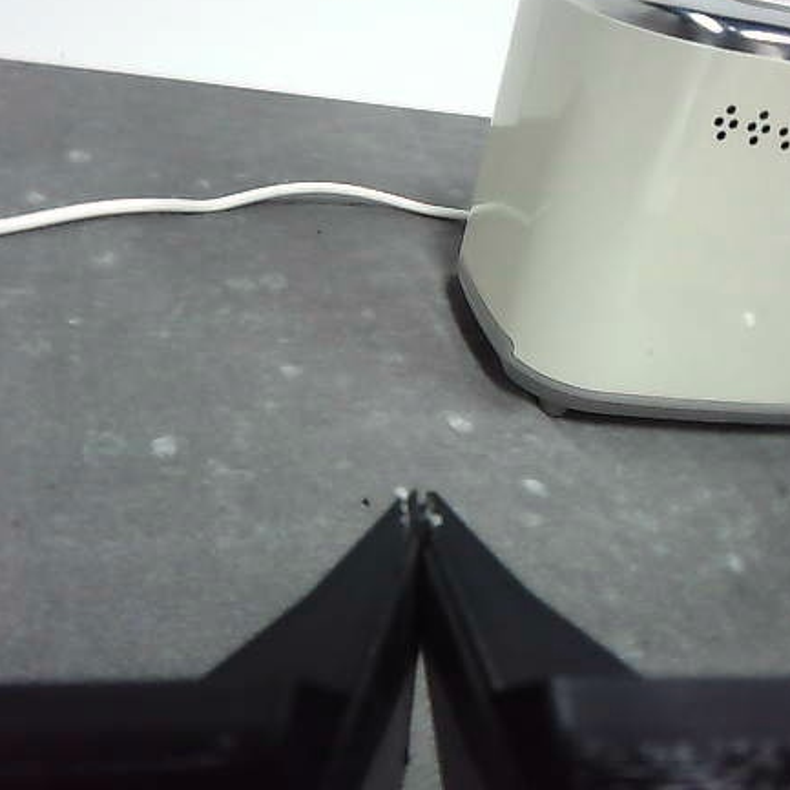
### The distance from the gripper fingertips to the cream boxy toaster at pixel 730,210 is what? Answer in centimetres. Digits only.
23.7

